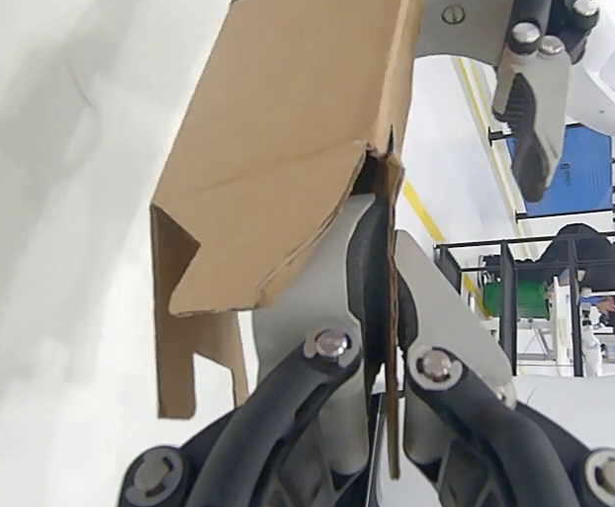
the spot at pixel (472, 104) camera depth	3.48 metres
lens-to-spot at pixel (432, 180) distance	2.63 metres
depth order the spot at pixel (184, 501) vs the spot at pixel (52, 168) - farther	The spot at pixel (52, 168)
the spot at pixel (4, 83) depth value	0.23 metres
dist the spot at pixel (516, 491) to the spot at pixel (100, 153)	0.27 metres
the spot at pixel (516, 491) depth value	0.06 metres
